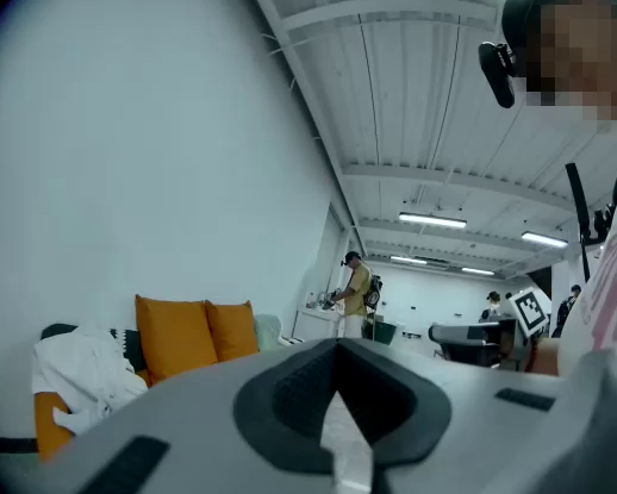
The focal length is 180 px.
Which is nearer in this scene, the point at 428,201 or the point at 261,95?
the point at 261,95

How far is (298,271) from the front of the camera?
1.917 m

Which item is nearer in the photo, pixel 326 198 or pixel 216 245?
pixel 216 245

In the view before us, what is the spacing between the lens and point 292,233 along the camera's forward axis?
5.698 feet

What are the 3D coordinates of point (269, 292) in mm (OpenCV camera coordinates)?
(-335, 384, 1503)

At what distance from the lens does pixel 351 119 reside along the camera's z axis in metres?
1.572

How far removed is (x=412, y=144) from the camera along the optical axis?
1.573m

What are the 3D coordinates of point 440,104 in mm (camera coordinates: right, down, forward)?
(1064, -1244, 1034)

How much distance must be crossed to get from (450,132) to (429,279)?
4.017 m

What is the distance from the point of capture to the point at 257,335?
1.067 meters

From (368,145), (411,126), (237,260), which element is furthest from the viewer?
(368,145)

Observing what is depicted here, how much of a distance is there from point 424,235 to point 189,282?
148.35 inches

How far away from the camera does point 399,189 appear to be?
239.0 centimetres

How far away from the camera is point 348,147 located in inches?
77.30

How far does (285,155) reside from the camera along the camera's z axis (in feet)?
4.807

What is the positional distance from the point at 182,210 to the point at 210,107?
0.568 m

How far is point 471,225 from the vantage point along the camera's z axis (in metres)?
2.491

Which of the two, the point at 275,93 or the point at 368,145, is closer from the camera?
the point at 275,93

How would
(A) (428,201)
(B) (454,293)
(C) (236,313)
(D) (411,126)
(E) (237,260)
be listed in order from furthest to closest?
(B) (454,293), (A) (428,201), (D) (411,126), (E) (237,260), (C) (236,313)

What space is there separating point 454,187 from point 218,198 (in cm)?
246.5

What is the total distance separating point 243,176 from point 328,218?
80.14 inches

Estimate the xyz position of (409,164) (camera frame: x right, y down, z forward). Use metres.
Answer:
(1.202, -1.027, 1.868)

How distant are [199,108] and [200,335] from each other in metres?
1.121
